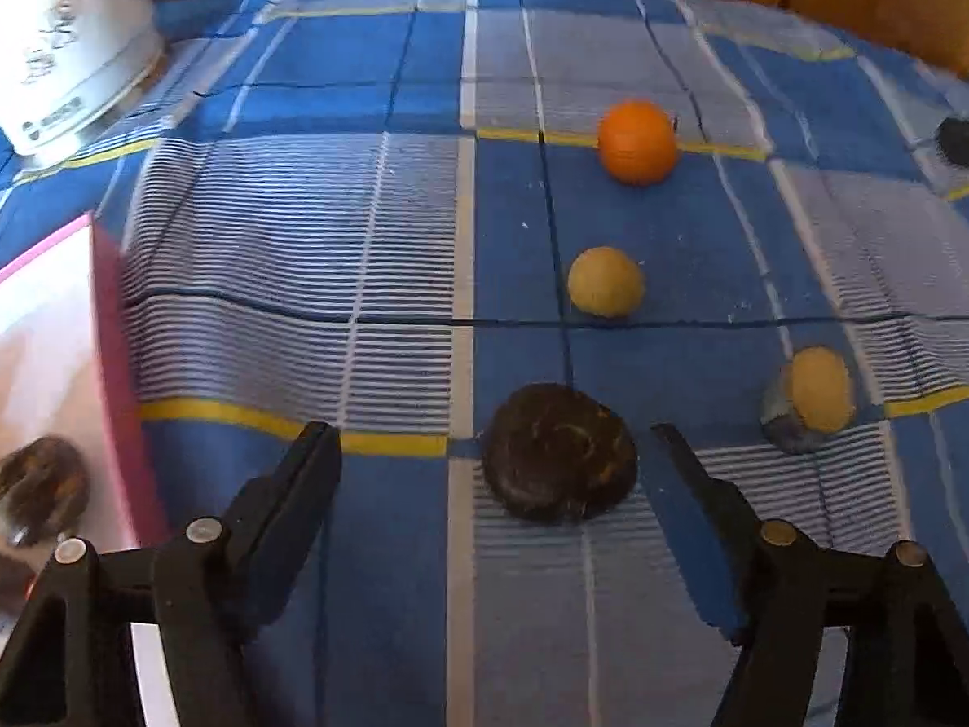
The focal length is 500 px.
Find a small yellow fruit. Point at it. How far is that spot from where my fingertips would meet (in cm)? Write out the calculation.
Where the fingertips would meet: pixel (488, 425), depth ≈ 13.1 cm
Small yellow fruit: pixel (605, 281), depth ≈ 17.4 cm
Forward = object depth − fingertip depth = 17.4 − 13.1 = 4.3 cm
Right of the fingertips ≈ 4.1 cm
Down from the fingertips ≈ -3.9 cm
Distance = √(forward² + right² + down²) = √(4.3² + 4.1² + (-3.9)²) = 7.1 cm
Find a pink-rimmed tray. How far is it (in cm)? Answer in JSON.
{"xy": [113, 345], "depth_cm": 14.7}
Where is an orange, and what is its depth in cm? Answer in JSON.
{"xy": [638, 142], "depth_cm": 20.7}
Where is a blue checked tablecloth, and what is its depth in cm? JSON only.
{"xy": [298, 232], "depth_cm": 20.4}
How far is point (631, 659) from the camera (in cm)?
11.5
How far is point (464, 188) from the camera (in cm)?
22.2
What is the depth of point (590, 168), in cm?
23.3
